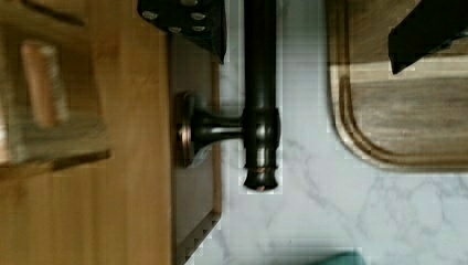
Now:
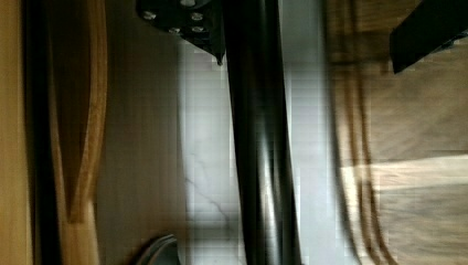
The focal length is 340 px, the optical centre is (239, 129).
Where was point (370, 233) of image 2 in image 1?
[346, 112]
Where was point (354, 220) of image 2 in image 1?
[335, 101]
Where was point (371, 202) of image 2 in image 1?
[347, 90]
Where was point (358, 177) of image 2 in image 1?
[340, 73]
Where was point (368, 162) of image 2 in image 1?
[347, 64]
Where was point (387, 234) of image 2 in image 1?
[357, 112]
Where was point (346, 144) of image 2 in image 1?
[334, 51]
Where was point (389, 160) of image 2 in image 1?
[362, 62]
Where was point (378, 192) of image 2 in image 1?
[352, 84]
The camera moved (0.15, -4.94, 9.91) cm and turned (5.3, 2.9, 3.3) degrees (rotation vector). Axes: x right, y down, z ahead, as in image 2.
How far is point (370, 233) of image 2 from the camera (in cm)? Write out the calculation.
Match in image 1: (346, 112)
Lens distortion: small
Corrected for the turn = (346, 112) rotated by (-5.3, -2.9, -3.3) degrees = (327, 138)
Parallax in y = 138 - 233 = -95 px
Pixels from centre = 138 - 129 = 9 px
Depth = (focal length · move down - pixels from centre · move ahead) / parallax = (340 · (-4.94) - 9 · 9.91) / (-95) = (-1679.6 - 89.19) / (-95) = -1768.79 / (-95) = 18.6 cm
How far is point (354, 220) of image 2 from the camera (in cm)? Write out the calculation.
Match in image 1: (335, 101)
Lens distortion: small
Corrected for the turn = (335, 101) rotated by (-5.3, -2.9, -3.3) degrees = (315, 128)
Parallax in y = 128 - 220 = -92 px
Pixels from centre = 128 - 129 = -1 px
Depth = (focal length · move down - pixels from centre · move ahead) / parallax = (340 · (-4.94) - (-1) · 9.91) / (-92) = (-1679.6 - (-9.91)) / (-92) = -1669.69 / (-92) = 18.1 cm
